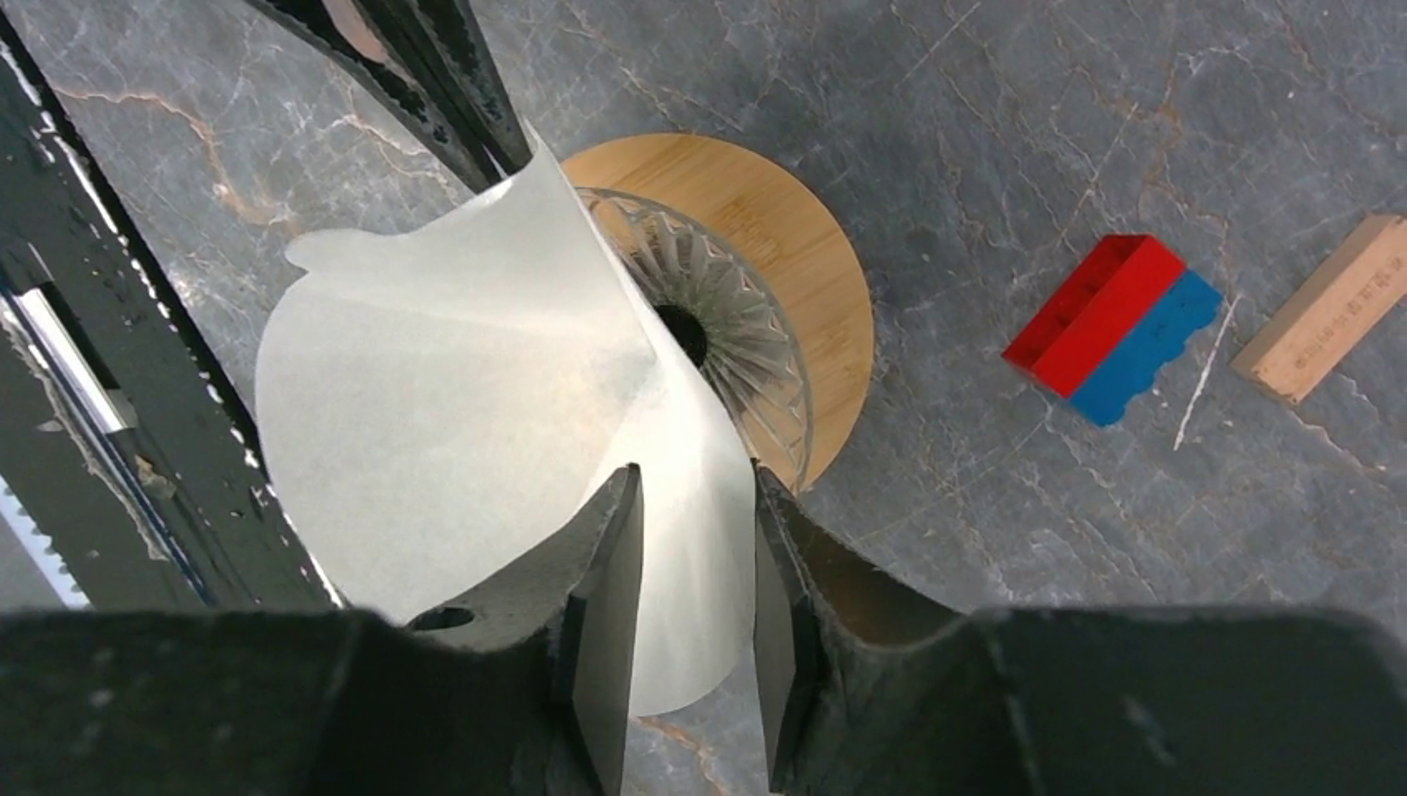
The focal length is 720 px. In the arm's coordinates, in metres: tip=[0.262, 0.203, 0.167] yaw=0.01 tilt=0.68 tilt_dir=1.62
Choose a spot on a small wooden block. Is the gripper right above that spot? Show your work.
Small wooden block: pixel (1341, 302)
Where the gripper would land: (709, 362)
Offset right in the image: about 0.246 m
Offset up in the image: about 0.027 m
Image right, in the arm's axes = (cos(yaw), sin(yaw)) = (cos(0.01), sin(0.01)) = (1.000, 0.010)
Image up, in the arm's axes = (-sin(yaw), cos(yaw)) = (-0.010, 1.000)
Move = offset right * image right + offset up * image up = 0.246 * (1.000, 0.010) + 0.027 * (-0.010, 1.000) = (0.246, 0.029) m
New position = tip + move = (0.262, 0.203) + (0.246, 0.029) = (0.508, 0.232) m
Length of the move = sqrt(0.246^2 + 0.029^2) = 0.248 m
Lined up (within 0.02 m)? 0.248 >= 0.02, so no
